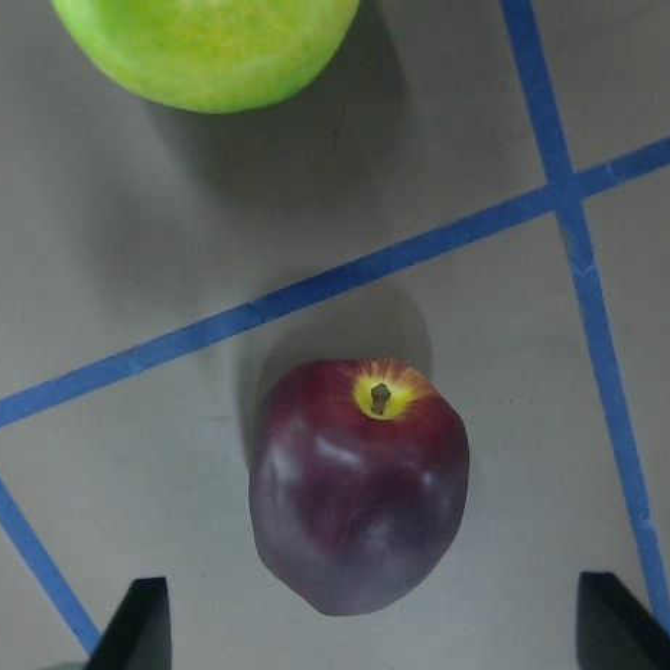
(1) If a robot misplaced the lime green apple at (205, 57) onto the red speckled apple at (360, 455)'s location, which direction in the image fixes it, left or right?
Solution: left
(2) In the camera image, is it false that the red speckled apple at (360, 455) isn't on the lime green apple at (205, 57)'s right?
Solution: yes
